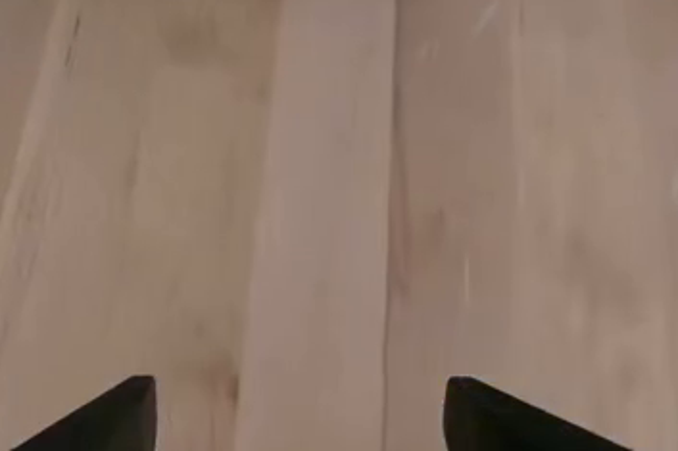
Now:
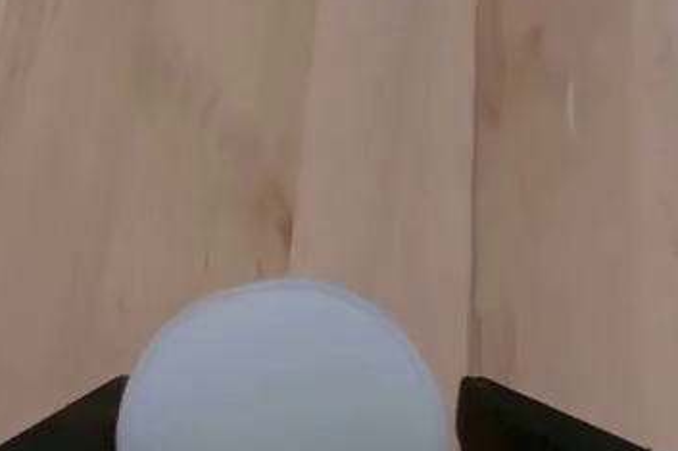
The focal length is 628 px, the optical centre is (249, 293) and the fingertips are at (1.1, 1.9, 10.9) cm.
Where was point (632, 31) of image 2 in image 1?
[516, 210]
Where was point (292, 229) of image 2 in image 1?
[238, 395]
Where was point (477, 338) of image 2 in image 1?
out of view
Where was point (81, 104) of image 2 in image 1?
[74, 291]
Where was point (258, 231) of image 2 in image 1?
[211, 396]
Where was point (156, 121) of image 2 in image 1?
[132, 305]
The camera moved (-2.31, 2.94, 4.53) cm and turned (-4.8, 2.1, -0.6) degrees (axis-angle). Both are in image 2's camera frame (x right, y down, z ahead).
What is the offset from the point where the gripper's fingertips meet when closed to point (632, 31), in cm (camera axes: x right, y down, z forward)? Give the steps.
Match in image 1: (516, 210)
Lens distortion: small
With the camera's turn undone = (516, 210) rotated by (4.8, -2.1, 0.6) degrees = (494, 160)
Parallax in x = 494 − 632 = -138 px
Pixels from centre = 494 − 249 = 245 px
Depth = (focal length × move right − pixels from centre × move ahead) / parallax = (628 × (-2.31) − 245 × 4.53) / (-138) = (-1450.68 − 1109.85) / (-138) = -2560.53 / (-138) = 18.6 cm
Right of the camera ≈ 11.5 cm
Down from the camera ≈ -7.9 cm
From the fingertips = (right, down, depth) − fingertips = (11.5, -7.9, 18.6) − (1.1, 1.9, 10.9) = (10.4, -9.8, 7.7) cm
Between the fingers? no
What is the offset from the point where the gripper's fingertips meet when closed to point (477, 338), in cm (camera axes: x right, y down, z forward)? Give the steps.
Match in image 1: out of view, so can't triangulate
Estimated depth ≈ 15.9 cm
Right of the camera = (x − centre x) × depth / focal length = (477 − 249) × 15.9 / 628 = 5.8 cm
Down from the camera = (y − centre y) × depth / focal length = (338 − 293) × 15.9 / 628 = 1.1 cm
From the fingertips = (right, down, depth) − fingertips = (5.8, 1.1, 15.9) − (1.1, 1.9, 10.9) = (4.7, -0.8, 5.0) cm
Between the fingers? no
